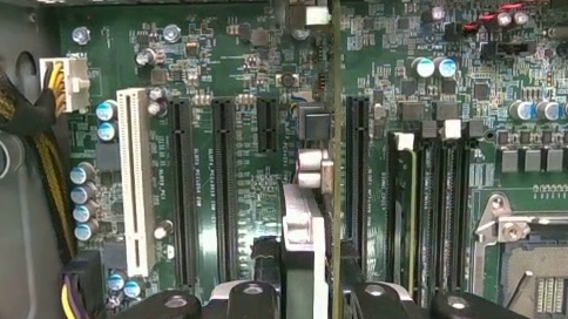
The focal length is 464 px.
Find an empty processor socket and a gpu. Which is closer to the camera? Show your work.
Empty processor socket: at (552, 273), depth ≈ 22.1 cm
Gpu: at (303, 285), depth ≈ 13.2 cm
Compare the depths: 13.2 < 22.1
Answer: gpu
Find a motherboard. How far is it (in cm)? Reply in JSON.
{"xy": [558, 75], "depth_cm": 21.2}
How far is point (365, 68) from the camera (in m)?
0.212
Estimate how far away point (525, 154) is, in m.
0.212
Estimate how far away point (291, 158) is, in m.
0.217
